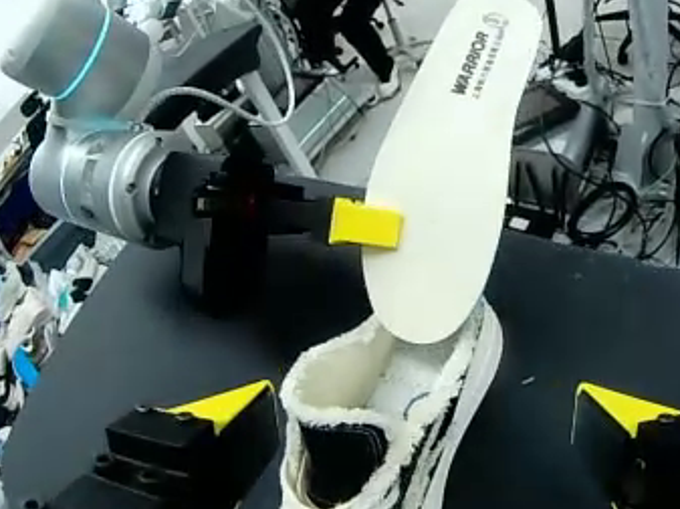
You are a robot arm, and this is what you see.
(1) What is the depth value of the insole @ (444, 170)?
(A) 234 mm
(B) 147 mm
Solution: A
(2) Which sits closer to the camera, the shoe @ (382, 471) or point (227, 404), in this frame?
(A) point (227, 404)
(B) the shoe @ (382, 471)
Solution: A
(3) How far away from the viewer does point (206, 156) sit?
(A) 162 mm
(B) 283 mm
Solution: B
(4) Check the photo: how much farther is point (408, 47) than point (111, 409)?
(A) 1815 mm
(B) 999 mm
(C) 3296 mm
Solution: A
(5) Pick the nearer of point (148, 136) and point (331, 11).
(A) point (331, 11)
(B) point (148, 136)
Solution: B
